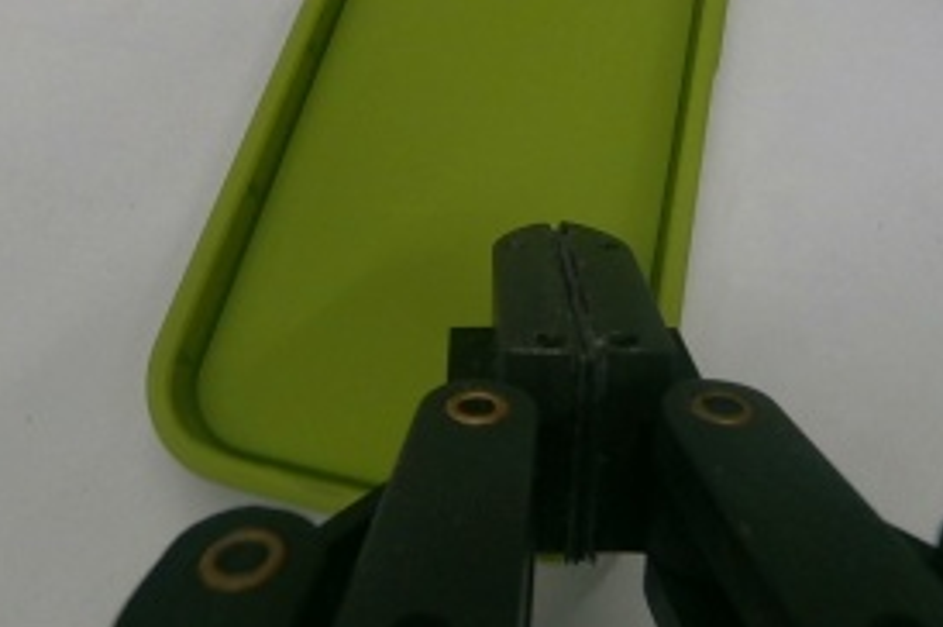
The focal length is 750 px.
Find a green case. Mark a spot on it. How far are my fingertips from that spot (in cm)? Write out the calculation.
Where the fingertips would meet: at (543, 294), depth ≈ 11.4 cm
Green case: at (486, 101), depth ≈ 14.2 cm
Forward = object depth − fingertip depth = 14.2 − 11.4 = 2.8 cm
Right of the fingertips ≈ -0.8 cm
Down from the fingertips ≈ -3.4 cm
Straight-line distance = √(forward² + right² + down²) = √(2.8² + (-0.8)² + (-3.4)²) = 4.5 cm
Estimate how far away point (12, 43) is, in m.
0.147
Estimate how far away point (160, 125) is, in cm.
13.9
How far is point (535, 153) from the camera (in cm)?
13.7
